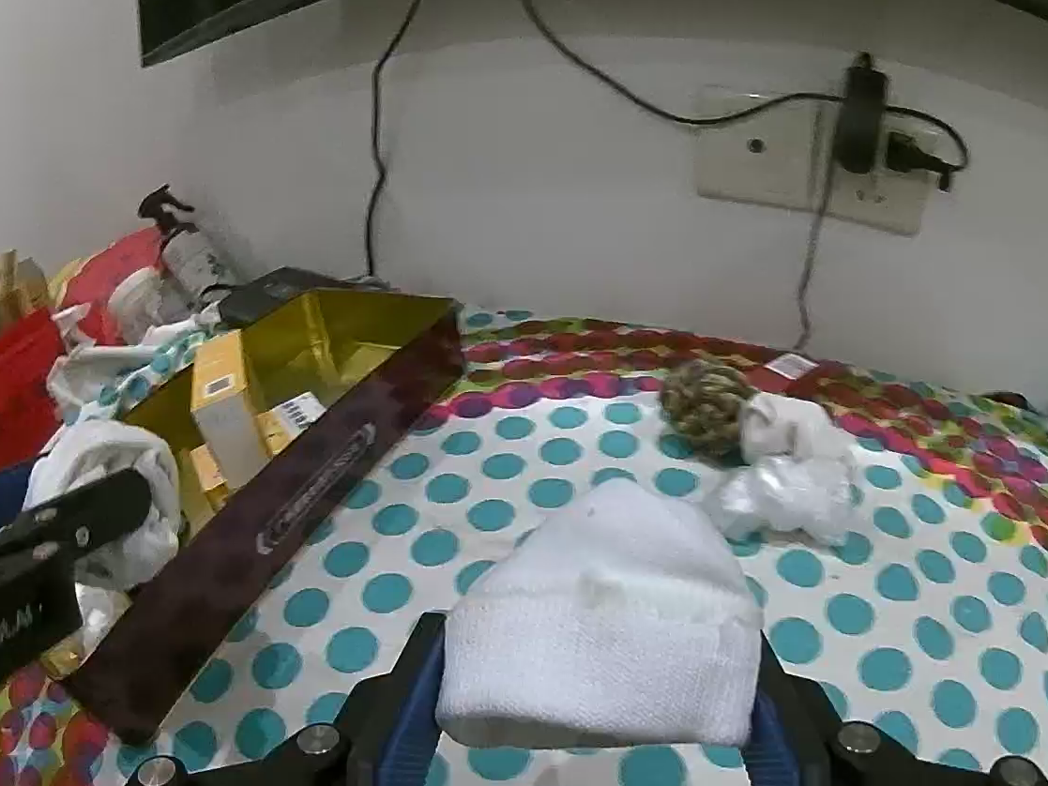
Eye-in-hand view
Does a tool sliding straight from the crumpled white wad to the white knitted hat move toward the image's left edge?
[A] no [B] yes
B
To push the white knitted hat away from the crumpled white wad, should I put my hand on the left or right side of the white knitted hat, as seen from the camera?
[A] right [B] left
A
To touch the crumpled white wad, would the camera have to travel farther than the white knitted hat is from it?
[A] yes [B] no
A
A time-of-flight sensor at the camera times light round trips. Which gives the shorter round trip: the crumpled white wad or the white knitted hat?
[A] the white knitted hat [B] the crumpled white wad
A
